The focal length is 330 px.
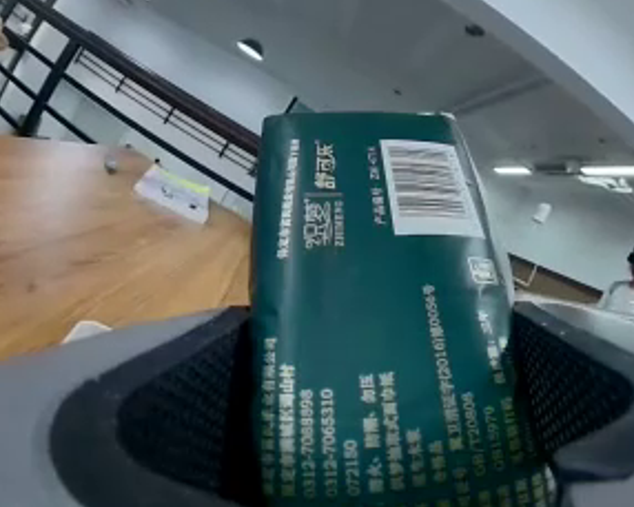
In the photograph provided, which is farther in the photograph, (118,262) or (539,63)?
(539,63)

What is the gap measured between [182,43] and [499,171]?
7368 mm

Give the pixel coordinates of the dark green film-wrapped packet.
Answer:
(377,337)

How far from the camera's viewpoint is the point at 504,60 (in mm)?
3360

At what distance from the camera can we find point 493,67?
3628 mm

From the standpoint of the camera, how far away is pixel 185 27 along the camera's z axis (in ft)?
19.631

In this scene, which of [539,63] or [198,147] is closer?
[539,63]

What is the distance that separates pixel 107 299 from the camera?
1.371 ft

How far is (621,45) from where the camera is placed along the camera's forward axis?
1185mm

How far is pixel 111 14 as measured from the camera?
18.794ft

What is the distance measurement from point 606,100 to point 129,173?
2.187 meters

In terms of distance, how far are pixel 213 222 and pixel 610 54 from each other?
2.177 m

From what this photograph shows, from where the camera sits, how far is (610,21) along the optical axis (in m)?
1.147

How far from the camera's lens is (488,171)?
6.731 m

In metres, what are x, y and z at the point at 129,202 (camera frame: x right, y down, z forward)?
(-0.406, -0.090, 0.702)

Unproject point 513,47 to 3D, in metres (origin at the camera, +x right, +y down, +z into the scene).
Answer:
(1.024, -1.040, 1.322)

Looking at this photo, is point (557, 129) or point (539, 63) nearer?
point (539, 63)

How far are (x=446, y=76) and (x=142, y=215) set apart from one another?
16.944 ft
